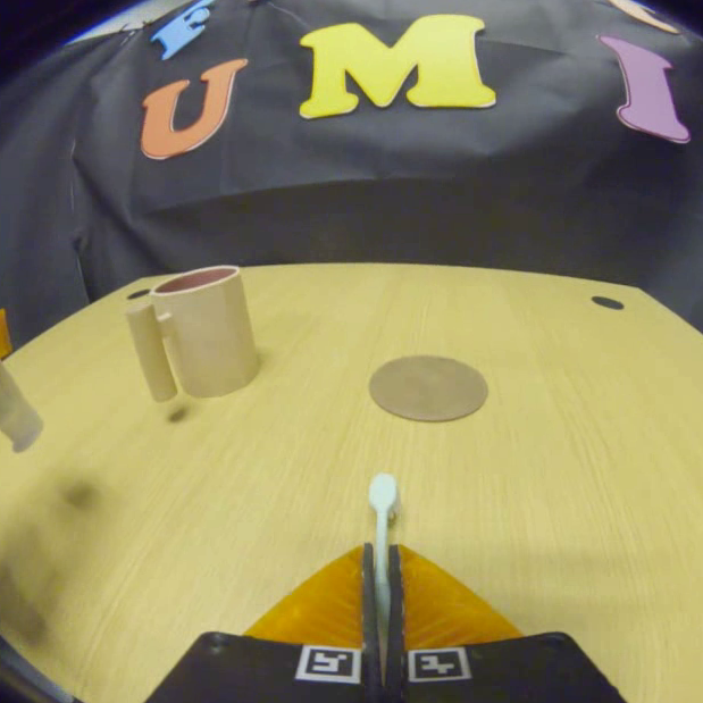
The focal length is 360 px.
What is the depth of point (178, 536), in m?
0.170
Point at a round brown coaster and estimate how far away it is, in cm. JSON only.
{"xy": [425, 387], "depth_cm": 29.1}
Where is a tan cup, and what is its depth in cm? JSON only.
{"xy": [193, 316], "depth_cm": 24.5}
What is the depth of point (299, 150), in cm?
48.8
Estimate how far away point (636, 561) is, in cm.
14.1
